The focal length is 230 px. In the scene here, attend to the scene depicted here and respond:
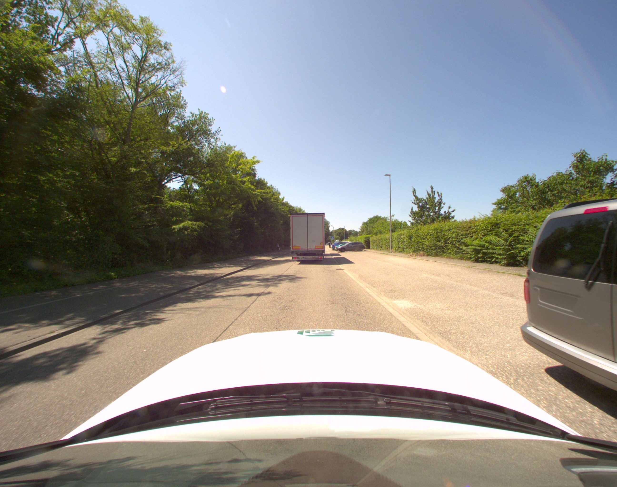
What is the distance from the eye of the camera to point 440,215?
2214 centimetres

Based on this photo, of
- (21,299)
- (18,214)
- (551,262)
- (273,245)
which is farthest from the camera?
(273,245)

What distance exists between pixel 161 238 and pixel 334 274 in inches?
429

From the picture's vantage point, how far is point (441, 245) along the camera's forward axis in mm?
15817

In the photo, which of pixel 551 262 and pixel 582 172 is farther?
pixel 582 172

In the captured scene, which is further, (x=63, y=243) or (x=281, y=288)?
(x=63, y=243)

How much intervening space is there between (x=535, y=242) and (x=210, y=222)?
68.7 feet

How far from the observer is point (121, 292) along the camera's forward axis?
7.51 metres

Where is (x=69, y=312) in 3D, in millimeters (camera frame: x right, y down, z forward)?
(-5644, 1612, 5359)

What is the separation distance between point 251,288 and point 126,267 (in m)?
8.74

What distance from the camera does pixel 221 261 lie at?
67.8 ft

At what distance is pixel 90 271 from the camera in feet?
33.2

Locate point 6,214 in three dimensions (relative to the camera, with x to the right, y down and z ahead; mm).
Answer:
(-10104, -912, 7619)

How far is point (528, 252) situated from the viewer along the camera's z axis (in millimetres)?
2593

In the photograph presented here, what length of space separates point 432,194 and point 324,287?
1886 centimetres

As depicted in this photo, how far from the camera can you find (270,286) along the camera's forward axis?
8118 mm

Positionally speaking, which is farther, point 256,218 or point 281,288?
point 256,218

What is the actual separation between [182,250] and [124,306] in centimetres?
1481

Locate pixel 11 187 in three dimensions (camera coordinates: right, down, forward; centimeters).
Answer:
(-896, -160, 685)

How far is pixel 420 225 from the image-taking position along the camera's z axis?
65.9 feet

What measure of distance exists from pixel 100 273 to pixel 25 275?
2046 millimetres

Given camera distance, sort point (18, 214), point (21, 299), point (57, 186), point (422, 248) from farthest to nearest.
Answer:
point (422, 248) > point (18, 214) > point (57, 186) > point (21, 299)

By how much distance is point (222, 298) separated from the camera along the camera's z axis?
661 cm
